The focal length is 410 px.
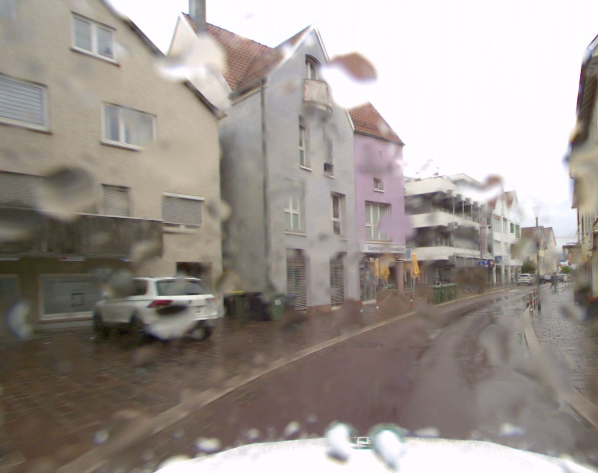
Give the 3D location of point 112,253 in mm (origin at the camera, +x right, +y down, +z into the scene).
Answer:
(-5497, 583, 13403)

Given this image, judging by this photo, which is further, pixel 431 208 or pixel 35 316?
pixel 431 208

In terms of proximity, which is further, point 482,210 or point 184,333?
point 482,210

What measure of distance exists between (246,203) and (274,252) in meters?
2.60

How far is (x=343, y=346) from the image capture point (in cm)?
932

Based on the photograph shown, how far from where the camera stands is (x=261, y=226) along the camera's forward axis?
55.1 feet

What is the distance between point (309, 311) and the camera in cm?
1791

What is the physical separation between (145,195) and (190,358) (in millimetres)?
7799

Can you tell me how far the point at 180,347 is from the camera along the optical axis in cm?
973

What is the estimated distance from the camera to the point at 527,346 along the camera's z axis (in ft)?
27.9

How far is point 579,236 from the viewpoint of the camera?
78.9ft

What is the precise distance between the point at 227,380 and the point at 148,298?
4061 mm

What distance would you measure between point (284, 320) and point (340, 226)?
24.4 ft

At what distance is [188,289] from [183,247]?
6.46 m

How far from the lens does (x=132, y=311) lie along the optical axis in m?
10.4

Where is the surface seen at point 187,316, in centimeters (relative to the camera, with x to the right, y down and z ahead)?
(-255, 190, 997)

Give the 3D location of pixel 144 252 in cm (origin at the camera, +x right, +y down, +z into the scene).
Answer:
(-468, 57, 1366)

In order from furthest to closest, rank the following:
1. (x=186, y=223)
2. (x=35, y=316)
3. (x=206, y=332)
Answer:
1. (x=186, y=223)
2. (x=35, y=316)
3. (x=206, y=332)

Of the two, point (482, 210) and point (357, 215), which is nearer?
point (357, 215)

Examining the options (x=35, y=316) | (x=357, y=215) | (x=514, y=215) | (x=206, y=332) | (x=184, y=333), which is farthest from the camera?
(x=514, y=215)

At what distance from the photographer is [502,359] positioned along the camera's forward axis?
24.1ft

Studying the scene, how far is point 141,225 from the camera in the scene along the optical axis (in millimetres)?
13677

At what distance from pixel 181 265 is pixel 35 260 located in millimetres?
4910
